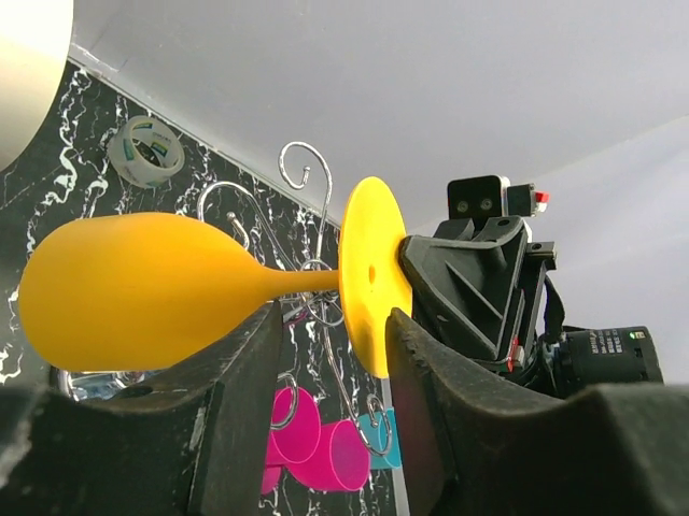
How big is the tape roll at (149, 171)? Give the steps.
True span ≈ 10.2 cm
Edges: (122, 177), (169, 129)
Span in the image = √((169 − 122)² + (177 − 129)²) = 67 px
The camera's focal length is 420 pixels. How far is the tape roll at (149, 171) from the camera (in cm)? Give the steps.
Depth = focal length × true span ÷ span in the image = 420 × 10.2 ÷ 67 = 63.9 cm
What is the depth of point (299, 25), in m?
0.62
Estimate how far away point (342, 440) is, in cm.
56.2
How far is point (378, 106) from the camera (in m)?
0.77
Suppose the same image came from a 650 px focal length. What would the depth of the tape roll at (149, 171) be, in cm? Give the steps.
Depth = focal length × true span ÷ span in the image = 650 × 10.2 ÷ 67 = 99.0 cm
